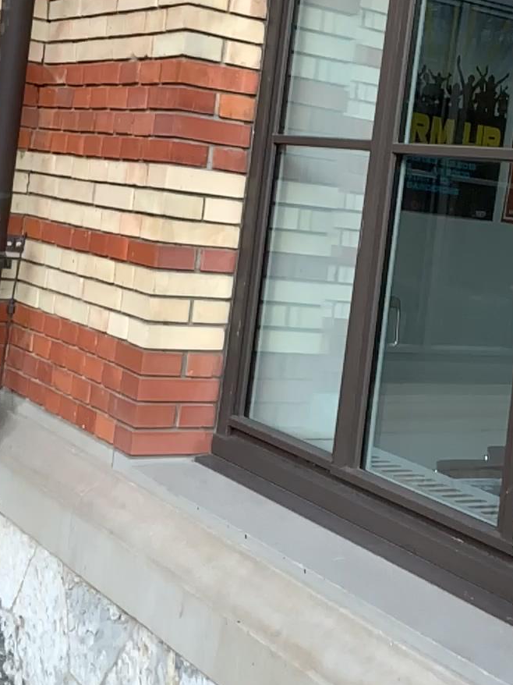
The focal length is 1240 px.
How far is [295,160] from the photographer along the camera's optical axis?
3.51m

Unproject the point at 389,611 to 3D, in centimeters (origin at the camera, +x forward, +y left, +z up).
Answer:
(243, -26, -51)

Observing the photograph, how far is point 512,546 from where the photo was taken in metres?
2.50

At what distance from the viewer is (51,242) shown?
3.76m

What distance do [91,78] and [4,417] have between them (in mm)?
1061

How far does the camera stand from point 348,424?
117 inches

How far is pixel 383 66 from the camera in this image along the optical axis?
2861mm

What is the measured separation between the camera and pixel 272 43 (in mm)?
3339

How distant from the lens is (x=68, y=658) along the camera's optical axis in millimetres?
3362

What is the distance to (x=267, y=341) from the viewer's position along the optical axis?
11.7ft

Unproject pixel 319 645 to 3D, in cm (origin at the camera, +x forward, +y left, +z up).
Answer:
(247, -12, -58)

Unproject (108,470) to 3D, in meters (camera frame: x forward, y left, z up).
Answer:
(3.37, 0.39, -0.33)

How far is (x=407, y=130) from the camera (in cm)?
280
